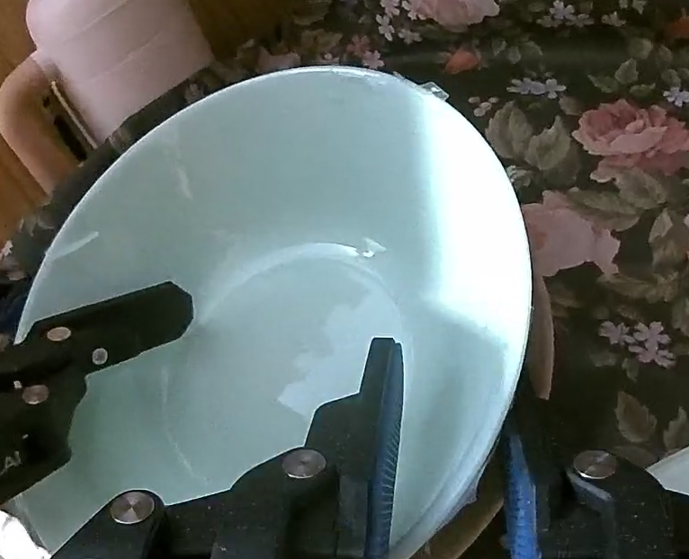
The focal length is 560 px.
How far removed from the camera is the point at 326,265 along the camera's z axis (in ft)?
0.582

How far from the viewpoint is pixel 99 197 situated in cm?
17.1

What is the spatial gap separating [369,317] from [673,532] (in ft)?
0.368

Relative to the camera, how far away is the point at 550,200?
0.220 metres

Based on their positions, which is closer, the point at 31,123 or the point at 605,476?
the point at 605,476

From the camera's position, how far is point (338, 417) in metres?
0.096

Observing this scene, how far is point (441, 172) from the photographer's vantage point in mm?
134

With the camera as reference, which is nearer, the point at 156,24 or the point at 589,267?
the point at 589,267

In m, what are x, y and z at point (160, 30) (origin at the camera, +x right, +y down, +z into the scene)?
(-0.094, -0.118, 0.242)

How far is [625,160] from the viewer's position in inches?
8.53

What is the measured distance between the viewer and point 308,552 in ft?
0.230

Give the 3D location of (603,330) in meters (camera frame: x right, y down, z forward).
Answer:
(0.089, 0.019, 0.177)

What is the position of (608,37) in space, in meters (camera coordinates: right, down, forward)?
(0.133, -0.124, 0.242)

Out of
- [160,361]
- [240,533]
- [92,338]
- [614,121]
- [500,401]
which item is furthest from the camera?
[614,121]

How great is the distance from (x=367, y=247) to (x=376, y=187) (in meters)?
0.021

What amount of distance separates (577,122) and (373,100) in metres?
0.139

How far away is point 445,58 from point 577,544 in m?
0.280

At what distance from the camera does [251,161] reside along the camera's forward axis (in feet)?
0.569

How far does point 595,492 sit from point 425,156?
93mm

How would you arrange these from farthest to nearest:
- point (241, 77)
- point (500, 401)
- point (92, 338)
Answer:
point (241, 77), point (92, 338), point (500, 401)

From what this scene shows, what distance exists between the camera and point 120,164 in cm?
17.1

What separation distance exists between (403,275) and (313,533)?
9.7cm

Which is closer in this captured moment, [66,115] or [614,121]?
[614,121]
